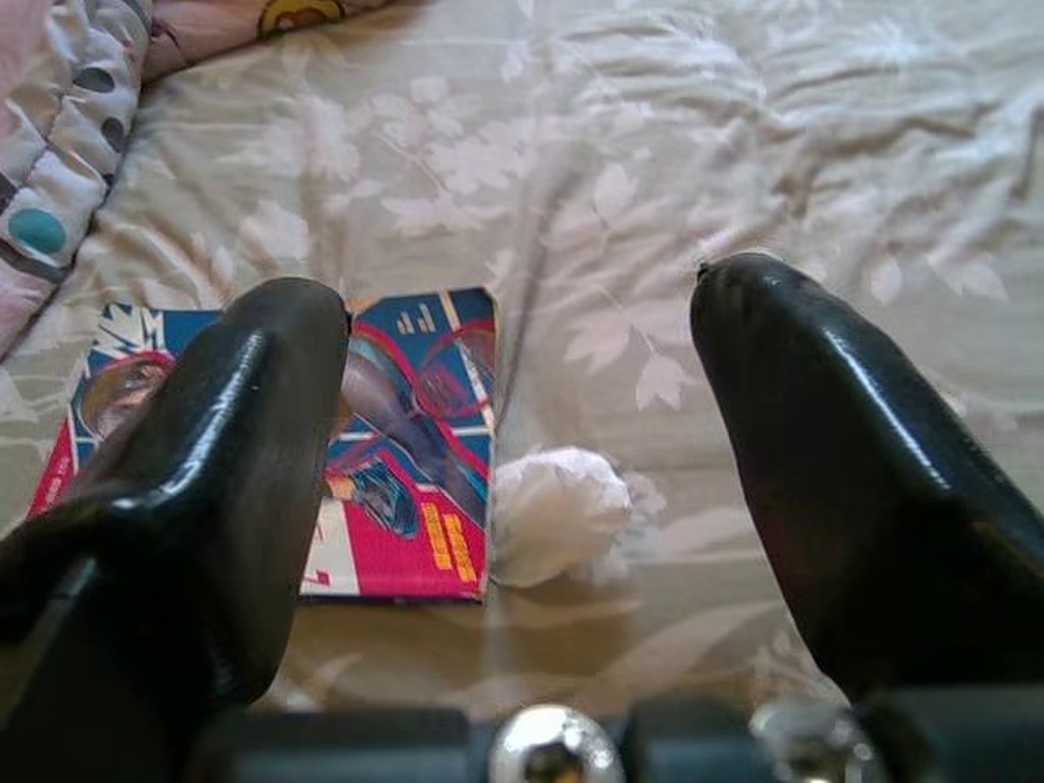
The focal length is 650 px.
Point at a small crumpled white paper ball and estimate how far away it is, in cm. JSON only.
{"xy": [557, 516], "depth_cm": 28.0}
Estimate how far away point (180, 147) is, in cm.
44.2
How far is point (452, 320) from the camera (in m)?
0.328
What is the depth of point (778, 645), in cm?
26.0
